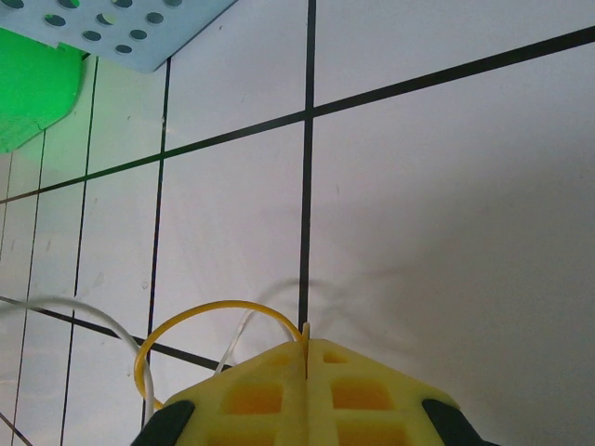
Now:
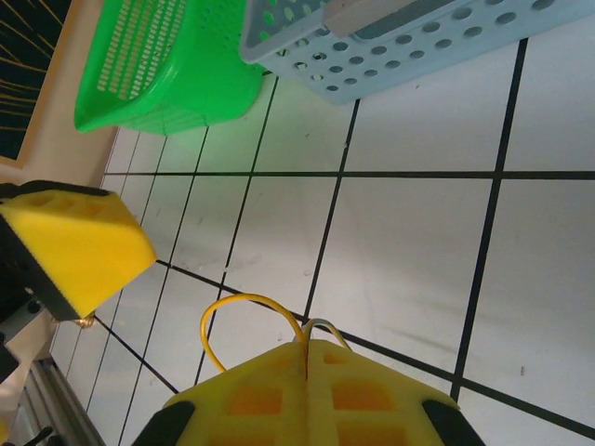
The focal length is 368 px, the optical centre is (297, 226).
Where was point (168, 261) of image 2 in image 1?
[25, 301]
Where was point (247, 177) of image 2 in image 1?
[83, 183]
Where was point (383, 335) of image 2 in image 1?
[222, 349]
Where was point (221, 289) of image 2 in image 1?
[73, 323]
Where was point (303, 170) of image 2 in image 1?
[129, 160]
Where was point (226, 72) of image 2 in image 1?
[14, 55]
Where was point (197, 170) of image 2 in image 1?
[40, 186]
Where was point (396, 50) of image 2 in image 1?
out of view
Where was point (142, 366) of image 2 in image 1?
[14, 434]
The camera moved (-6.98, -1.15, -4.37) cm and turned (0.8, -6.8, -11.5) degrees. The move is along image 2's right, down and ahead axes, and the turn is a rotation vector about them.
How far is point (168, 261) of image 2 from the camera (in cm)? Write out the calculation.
Same point in image 1: (25, 301)
Lens distortion: small
Without the rotation = (25, 301) rotated by (-0.8, 6.8, 11.5) degrees = (78, 253)
Parallax in x = 78 - 168 = -90 px
Pixels from centre = 78 - 297 = -219 px
Depth = (focal length * move right - pixels from centre * move ahead) / parallax = (368 * (-6.98) - (-219) * (-4.37)) / (-90) = (-2568.64 - 957.03) / (-90) = -3525.67 / (-90) = 39.2 cm
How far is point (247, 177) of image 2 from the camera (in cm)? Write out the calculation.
Same point in image 1: (83, 183)
Lens distortion: small
Without the rotation = (83, 183) rotated by (-0.8, 6.8, 11.5) degrees = (149, 155)
Parallax in x = 149 - 247 = -98 px
Pixels from centre = 149 - 297 = -148 px
Depth = (focal length * move right - pixels from centre * move ahead) / parallax = (368 * (-6.98) - (-148) * (-4.37)) / (-98) = (-2568.64 - 646.76) / (-98) = -3215.4 / (-98) = 32.8 cm
